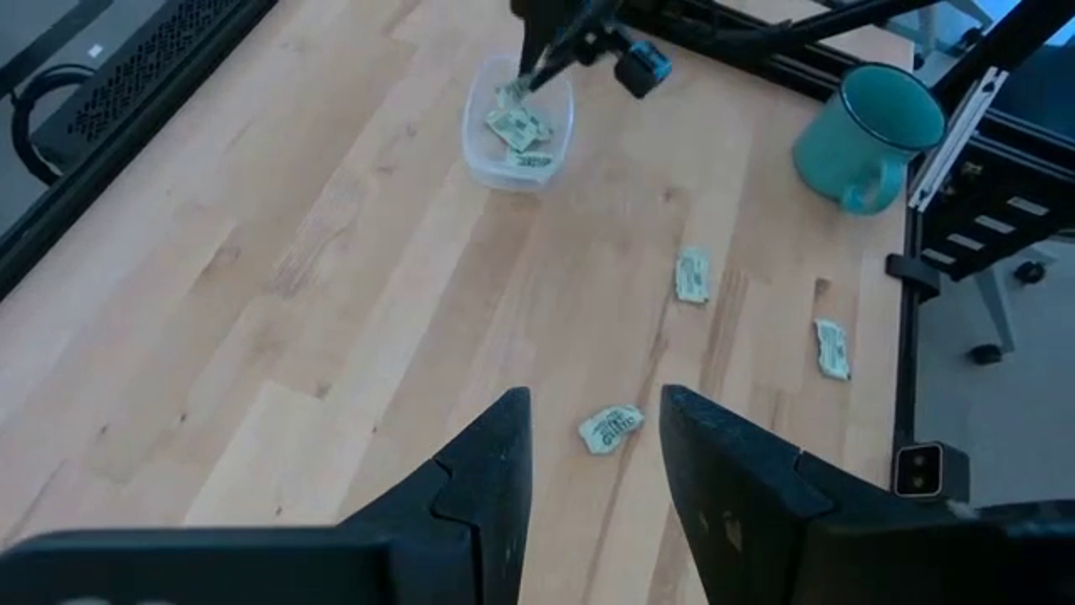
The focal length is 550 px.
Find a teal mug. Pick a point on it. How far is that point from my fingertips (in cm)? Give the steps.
Where the fingertips would meet: at (592, 403), depth: about 11.0 cm
Teal mug: at (879, 125), depth: about 54.8 cm
Ahead = object depth - fingertip depth = 54.8 - 11.0 = 43.8 cm
Right of the fingertips: about 33.3 cm
Down from the fingertips: about -20.5 cm
Total distance = sqrt(ahead^2 + right^2 + down^2) = sqrt(43.8^2 + 33.3^2 + (-20.5)^2) = 58.7 cm
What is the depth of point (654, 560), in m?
0.404
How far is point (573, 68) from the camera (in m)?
0.600
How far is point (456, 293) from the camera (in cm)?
46.7
